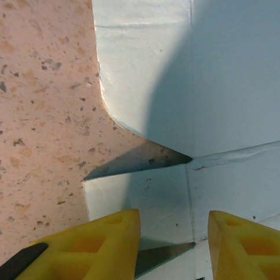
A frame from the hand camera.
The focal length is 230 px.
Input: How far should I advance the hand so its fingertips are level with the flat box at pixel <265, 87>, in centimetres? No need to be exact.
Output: Still 6 cm.
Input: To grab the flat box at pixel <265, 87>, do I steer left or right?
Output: The answer is right.
